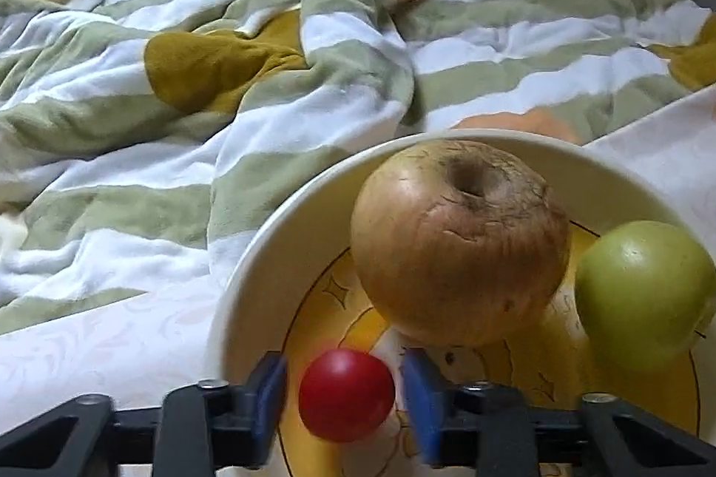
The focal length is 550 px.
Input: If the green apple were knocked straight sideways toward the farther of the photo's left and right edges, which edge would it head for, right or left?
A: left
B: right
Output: A
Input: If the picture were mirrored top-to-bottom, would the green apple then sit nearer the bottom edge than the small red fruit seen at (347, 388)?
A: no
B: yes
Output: B
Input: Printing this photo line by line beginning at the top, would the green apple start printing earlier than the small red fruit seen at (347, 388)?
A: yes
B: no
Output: A
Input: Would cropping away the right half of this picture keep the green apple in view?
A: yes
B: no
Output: B
